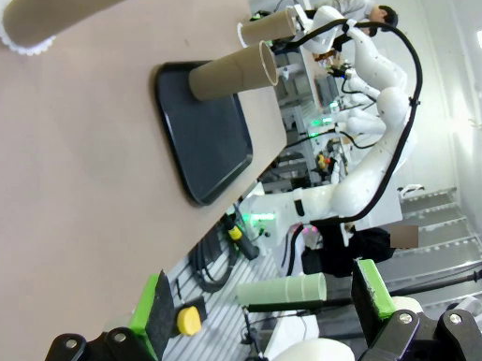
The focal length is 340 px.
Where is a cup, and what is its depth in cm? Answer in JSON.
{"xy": [248, 68], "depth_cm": 59.4}
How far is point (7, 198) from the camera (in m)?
0.27
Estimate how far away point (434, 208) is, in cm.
482.7
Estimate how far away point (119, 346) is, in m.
0.08
